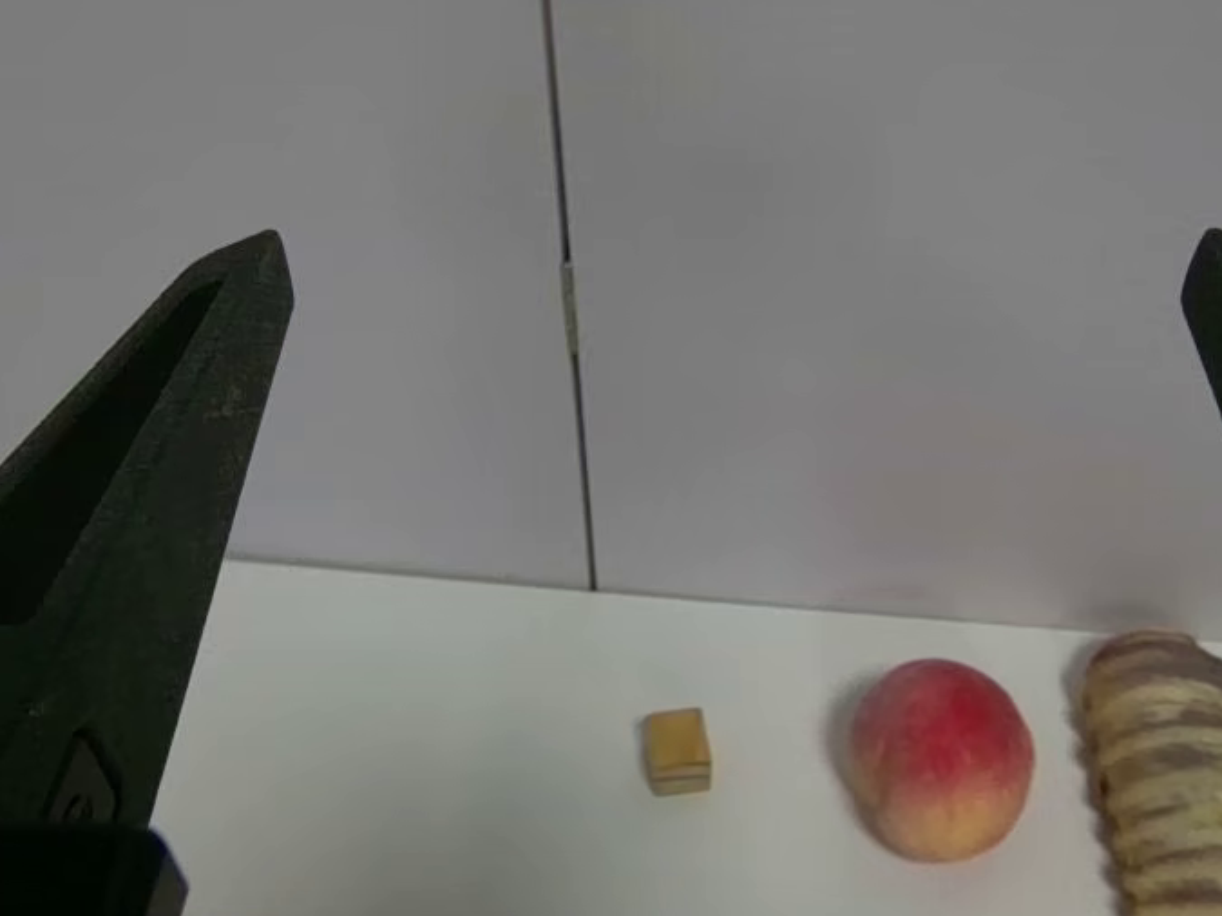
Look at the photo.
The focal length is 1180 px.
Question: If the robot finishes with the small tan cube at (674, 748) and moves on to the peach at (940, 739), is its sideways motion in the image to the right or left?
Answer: right

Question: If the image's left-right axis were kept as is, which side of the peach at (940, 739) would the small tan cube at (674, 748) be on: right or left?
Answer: left

